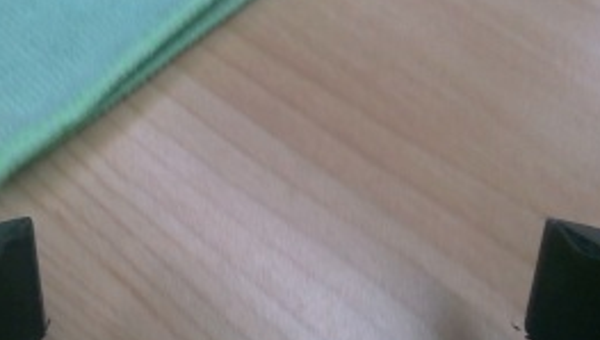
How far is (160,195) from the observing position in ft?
0.40

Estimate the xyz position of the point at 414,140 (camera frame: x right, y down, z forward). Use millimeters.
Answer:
(30, -8, 138)

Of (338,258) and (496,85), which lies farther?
(496,85)

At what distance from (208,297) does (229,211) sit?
0.02 m

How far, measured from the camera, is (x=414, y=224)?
125 mm

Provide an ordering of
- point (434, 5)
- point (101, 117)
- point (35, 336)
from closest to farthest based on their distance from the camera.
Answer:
point (35, 336) < point (101, 117) < point (434, 5)

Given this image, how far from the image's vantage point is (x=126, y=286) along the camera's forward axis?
0.360 feet

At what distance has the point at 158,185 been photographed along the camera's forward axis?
123 millimetres

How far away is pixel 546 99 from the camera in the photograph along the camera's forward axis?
0.15m

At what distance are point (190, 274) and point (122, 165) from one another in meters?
0.04

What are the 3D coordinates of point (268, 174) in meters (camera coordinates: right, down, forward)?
(-0.009, 0.001, 0.128)

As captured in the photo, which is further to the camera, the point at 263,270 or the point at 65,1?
the point at 65,1

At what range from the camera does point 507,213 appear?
0.13 meters

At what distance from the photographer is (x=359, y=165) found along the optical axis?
0.13m

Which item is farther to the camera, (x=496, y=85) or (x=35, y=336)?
(x=496, y=85)

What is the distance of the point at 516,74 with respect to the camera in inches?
6.00

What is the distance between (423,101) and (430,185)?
0.03 meters

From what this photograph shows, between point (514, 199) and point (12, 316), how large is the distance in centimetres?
11.6

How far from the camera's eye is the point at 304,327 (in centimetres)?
11.0

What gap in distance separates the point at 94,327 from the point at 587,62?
0.15 m

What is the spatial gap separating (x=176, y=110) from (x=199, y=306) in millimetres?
55

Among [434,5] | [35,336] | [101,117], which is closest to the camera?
[35,336]

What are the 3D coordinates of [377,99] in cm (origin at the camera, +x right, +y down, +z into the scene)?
(2.1, -1.9, 14.3)
